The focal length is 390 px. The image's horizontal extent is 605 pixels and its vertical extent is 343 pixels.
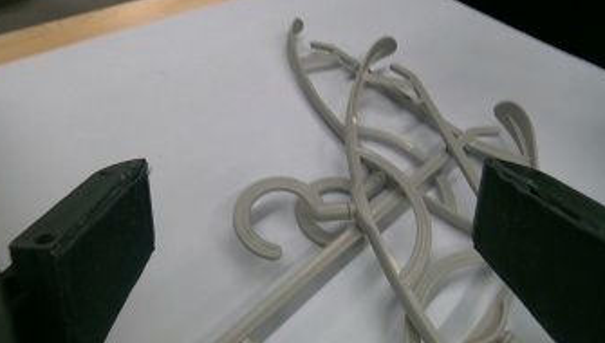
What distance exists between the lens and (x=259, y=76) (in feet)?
1.325

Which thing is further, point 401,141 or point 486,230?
point 401,141

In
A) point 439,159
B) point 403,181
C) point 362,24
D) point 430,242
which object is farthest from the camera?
point 362,24

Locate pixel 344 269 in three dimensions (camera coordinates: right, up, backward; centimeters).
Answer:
(2.8, -6.8, -27.5)

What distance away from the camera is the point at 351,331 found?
0.249 metres

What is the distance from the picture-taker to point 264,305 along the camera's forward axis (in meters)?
0.241

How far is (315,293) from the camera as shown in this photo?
0.261m

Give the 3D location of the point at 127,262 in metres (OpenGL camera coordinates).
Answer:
(-0.038, -0.020, -0.082)

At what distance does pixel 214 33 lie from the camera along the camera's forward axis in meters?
0.445

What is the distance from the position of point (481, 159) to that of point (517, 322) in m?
0.148

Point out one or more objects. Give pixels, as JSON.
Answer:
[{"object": "hangers", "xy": [353, 147]}]

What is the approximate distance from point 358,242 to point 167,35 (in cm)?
31.7

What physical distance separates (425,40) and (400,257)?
32.0cm

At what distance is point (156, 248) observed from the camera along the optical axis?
0.862 ft

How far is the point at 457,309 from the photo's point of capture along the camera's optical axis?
269 mm

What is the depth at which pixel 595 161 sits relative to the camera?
38.6 centimetres

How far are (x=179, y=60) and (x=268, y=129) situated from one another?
13.6cm

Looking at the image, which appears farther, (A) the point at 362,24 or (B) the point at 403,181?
(A) the point at 362,24
